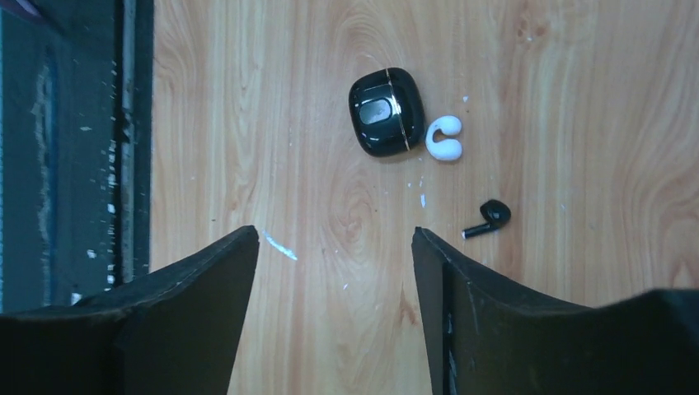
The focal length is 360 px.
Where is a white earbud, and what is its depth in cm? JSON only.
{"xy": [445, 150], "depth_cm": 21.7}
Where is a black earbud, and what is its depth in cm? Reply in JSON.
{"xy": [496, 213], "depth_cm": 21.4}
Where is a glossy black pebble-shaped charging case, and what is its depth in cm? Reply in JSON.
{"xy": [387, 110], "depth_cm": 21.6}
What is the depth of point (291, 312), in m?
0.254
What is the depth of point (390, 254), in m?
0.238
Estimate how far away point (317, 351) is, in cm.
25.0
